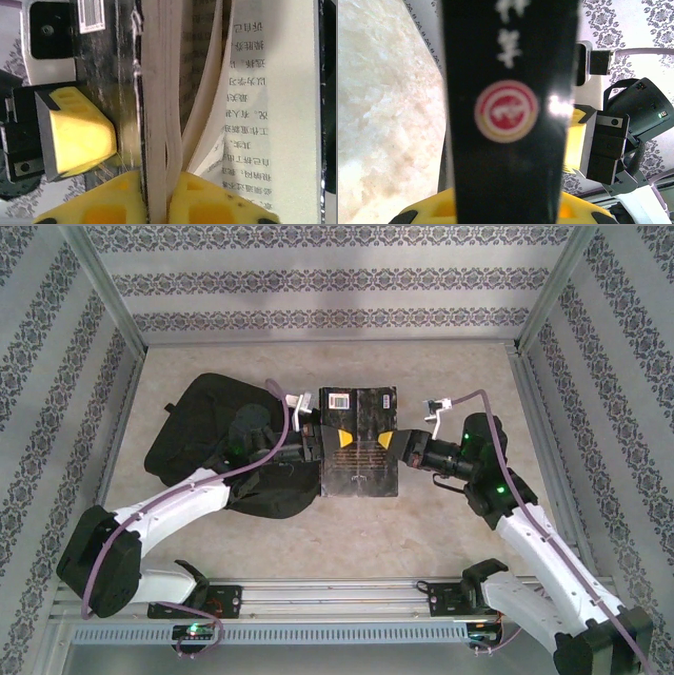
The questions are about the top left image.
In this picture, the white barcode label near [92, 1] is left of the gripper or right? Answer in a sentence.
To line up with the white barcode label near [92, 1], the gripper must shift left.
How much further along its pointing direction must the tool tip go to reach the level of the white barcode label near [92, 1]? Answer in a sentence.
Looking down the gripper's axis, the fingertips are behind the white barcode label near [92, 1] by 3.0 inches.
